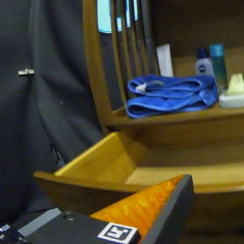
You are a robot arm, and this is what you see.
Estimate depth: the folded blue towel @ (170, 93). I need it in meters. Looks like 0.447 m.
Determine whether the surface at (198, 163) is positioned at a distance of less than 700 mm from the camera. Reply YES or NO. YES
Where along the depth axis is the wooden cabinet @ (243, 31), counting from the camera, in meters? Its depth is about 0.557 m.
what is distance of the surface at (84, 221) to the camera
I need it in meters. It's roughly 0.095 m from the lens.
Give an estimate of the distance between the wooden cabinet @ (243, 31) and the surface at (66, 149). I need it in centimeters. Around 128.1 cm.
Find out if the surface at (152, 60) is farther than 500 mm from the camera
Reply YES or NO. YES
